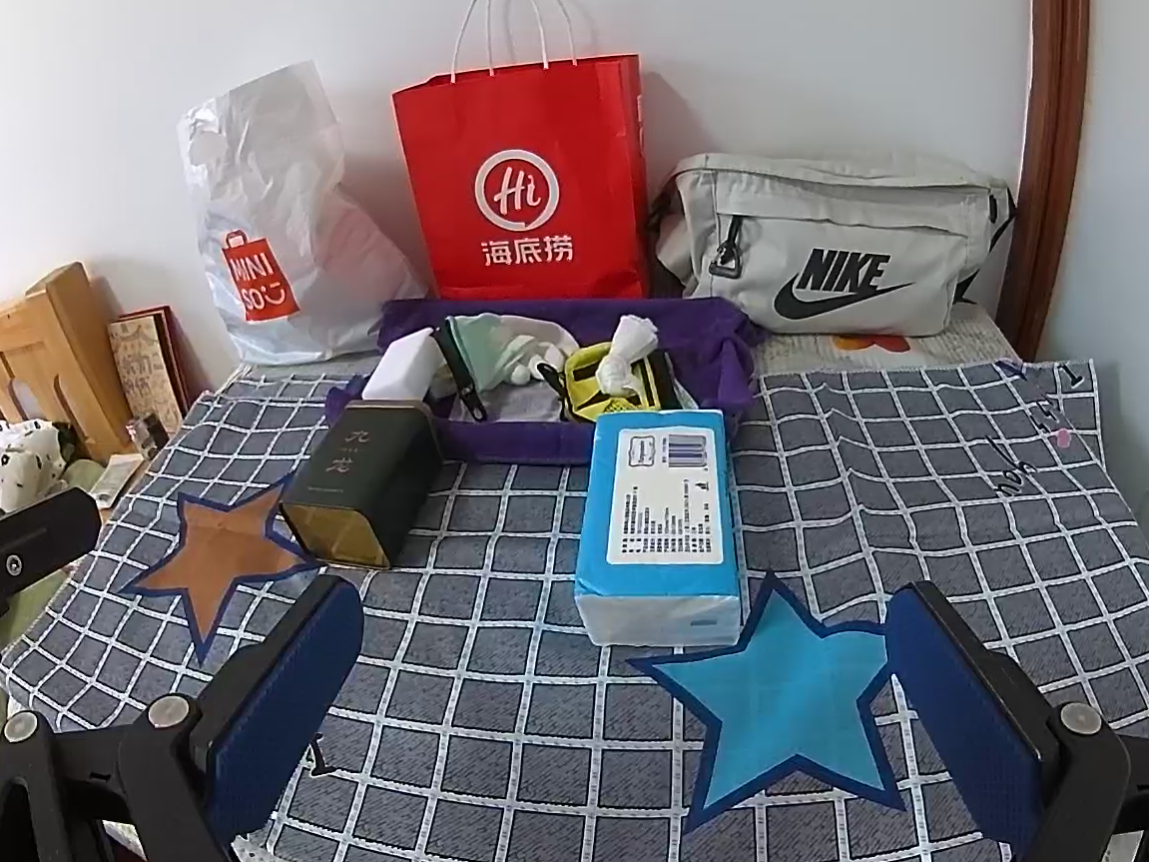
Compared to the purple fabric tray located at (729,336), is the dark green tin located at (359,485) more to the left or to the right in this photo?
Left.
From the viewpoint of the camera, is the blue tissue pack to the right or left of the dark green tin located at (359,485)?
Right.
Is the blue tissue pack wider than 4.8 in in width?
No.
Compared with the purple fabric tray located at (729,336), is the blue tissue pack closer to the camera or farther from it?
Closer.
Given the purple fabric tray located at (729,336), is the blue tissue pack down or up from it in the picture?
Down.
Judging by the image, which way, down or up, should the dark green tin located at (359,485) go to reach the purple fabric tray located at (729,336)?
Up.
